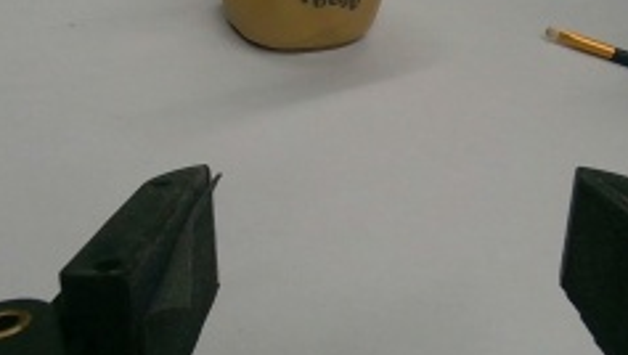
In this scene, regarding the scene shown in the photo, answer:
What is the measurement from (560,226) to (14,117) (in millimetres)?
228

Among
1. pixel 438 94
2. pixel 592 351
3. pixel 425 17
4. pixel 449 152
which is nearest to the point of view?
pixel 592 351

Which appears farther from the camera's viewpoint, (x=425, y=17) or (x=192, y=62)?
(x=425, y=17)

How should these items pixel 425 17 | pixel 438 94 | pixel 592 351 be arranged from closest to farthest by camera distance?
pixel 592 351 → pixel 438 94 → pixel 425 17

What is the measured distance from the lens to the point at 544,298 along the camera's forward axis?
211 millimetres

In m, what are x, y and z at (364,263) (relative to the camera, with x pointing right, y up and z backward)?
(0.019, -0.031, -0.209)

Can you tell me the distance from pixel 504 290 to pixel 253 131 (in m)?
0.122

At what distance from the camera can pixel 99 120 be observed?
0.240 meters

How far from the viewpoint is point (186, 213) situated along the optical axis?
84 millimetres

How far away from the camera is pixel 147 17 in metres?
0.301

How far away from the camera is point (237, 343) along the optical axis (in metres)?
0.178

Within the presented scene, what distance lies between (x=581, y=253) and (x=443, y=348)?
10.6cm

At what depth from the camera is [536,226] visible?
0.781 feet

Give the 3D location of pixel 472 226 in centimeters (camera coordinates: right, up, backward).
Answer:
(6.5, -2.0, -23.2)

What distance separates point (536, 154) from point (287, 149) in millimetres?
121

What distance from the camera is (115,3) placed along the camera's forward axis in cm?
30.5

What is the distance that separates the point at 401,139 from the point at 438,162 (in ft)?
0.068

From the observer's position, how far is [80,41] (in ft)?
0.906

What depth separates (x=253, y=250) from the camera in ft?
0.672

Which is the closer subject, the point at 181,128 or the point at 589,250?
the point at 589,250

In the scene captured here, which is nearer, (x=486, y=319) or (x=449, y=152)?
(x=486, y=319)

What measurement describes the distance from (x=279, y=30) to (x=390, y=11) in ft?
0.316

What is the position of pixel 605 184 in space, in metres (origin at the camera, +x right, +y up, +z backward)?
(0.046, -0.001, -0.089)
